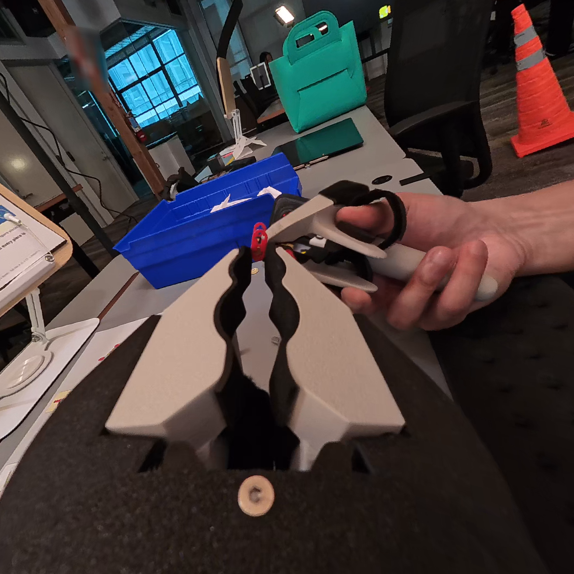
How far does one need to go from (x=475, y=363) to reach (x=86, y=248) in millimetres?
4877

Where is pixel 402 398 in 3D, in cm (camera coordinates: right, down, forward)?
(2.7, 2.6, 7.3)

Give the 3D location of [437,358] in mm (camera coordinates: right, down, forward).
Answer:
(117, 57, 247)

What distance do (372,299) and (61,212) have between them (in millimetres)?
2254

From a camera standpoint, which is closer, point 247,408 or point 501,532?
point 501,532

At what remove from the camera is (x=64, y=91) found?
4.520 meters

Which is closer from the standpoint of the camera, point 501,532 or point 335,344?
point 501,532

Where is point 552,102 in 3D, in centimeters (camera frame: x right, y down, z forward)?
(139.1, -97.8, 172.1)

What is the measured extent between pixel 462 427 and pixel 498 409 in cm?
15.1

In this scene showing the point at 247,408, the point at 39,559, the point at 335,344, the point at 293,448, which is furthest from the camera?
the point at 247,408

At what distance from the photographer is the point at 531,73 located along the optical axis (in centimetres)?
169.0

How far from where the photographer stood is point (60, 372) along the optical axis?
41.0 centimetres

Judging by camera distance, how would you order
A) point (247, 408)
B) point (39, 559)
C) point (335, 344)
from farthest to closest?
point (247, 408) → point (335, 344) → point (39, 559)

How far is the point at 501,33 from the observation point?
3.630 m

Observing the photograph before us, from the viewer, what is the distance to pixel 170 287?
1.679 ft

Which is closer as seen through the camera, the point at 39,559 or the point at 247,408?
the point at 39,559

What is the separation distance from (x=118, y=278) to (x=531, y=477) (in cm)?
71.0

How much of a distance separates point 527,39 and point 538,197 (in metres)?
2.071

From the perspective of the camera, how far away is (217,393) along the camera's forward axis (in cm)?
6.9

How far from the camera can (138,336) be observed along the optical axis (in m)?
0.084

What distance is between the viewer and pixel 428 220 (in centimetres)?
22.3

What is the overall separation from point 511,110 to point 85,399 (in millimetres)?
3379

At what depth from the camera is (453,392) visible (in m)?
0.216
